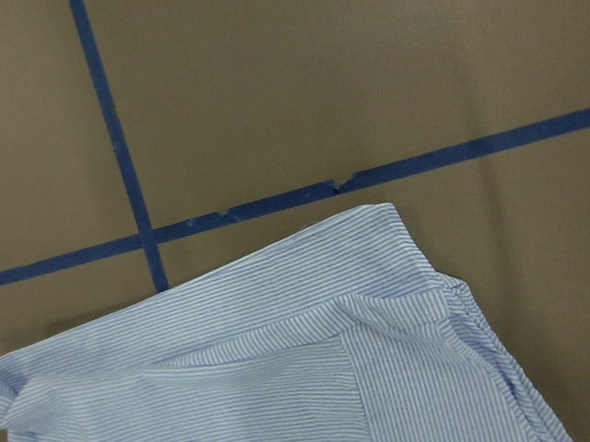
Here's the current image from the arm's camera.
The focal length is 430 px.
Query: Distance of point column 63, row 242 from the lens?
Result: 11.0 inches
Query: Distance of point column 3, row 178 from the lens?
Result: 11.2 inches
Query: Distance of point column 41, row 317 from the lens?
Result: 11.4 inches
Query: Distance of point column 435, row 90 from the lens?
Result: 9.1 inches
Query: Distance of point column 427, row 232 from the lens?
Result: 9.3 inches
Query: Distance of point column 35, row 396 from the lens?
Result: 10.7 inches
